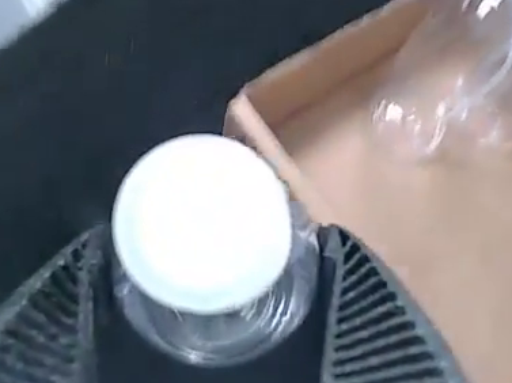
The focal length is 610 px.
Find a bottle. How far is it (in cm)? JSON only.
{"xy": [215, 249], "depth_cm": 10.1}
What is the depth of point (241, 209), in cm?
10.2
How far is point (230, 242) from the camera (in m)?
0.101
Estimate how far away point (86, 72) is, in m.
0.278
